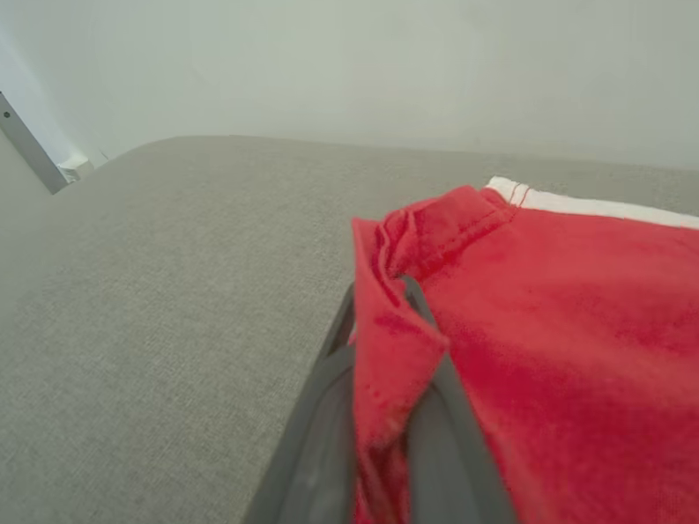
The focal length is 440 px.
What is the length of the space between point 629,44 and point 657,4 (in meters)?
0.03

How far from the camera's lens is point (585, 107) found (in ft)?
1.20

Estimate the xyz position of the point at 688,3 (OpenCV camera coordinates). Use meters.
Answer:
(0.247, -0.189, 0.277)

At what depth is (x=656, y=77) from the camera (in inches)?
12.60

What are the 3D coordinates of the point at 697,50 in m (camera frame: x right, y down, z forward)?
(0.265, -0.162, 0.292)

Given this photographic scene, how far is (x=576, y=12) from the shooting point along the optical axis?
324 mm

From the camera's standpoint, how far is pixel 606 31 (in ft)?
1.05

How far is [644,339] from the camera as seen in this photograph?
17.0cm

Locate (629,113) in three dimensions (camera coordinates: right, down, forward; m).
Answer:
(0.245, -0.131, 0.349)

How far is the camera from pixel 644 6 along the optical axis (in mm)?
295

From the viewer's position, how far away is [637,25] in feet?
1.00

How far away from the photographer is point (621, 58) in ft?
1.07

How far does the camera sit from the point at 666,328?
0.17m
